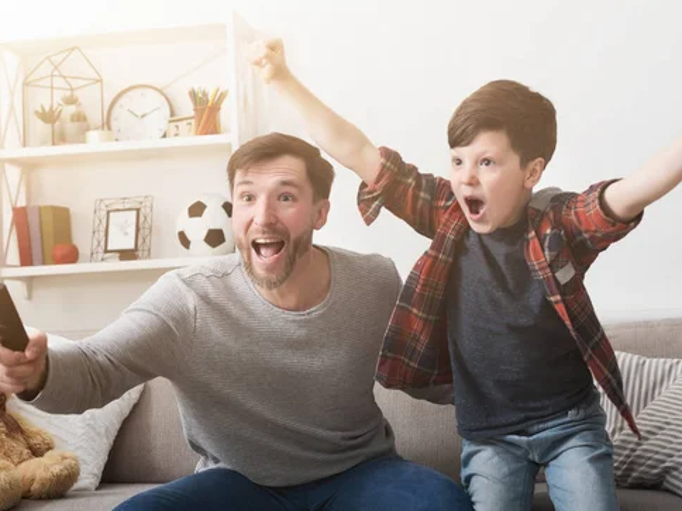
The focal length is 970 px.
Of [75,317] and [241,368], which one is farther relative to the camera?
[75,317]

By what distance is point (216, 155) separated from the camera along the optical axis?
127 inches

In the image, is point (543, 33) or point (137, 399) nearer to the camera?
point (137, 399)

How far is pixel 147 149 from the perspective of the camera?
122 inches

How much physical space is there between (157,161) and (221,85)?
1.12ft

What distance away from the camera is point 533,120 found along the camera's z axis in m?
1.53

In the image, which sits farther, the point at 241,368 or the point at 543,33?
the point at 543,33

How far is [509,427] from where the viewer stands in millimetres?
1589

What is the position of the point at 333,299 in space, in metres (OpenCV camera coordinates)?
(-0.01, 0.08, 1.84)

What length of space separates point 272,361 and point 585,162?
148 cm

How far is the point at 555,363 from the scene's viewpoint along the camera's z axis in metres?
1.58

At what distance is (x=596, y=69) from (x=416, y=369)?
1584mm

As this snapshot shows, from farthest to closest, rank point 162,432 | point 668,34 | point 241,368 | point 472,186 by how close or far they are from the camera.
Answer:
point 668,34 > point 162,432 > point 241,368 > point 472,186

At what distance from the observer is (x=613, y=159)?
288cm

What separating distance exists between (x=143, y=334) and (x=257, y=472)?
0.35 meters

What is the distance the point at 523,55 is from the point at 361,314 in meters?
1.42

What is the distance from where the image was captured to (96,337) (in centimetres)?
161

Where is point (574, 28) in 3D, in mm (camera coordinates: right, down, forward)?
(705, -686, 2929)

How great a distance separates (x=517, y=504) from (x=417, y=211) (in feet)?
1.69

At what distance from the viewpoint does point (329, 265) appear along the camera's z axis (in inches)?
75.2

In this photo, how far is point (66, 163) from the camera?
334 cm

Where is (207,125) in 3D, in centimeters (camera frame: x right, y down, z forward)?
(-43, -41, 308)

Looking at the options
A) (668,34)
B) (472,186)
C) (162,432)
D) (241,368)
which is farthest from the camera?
(668,34)
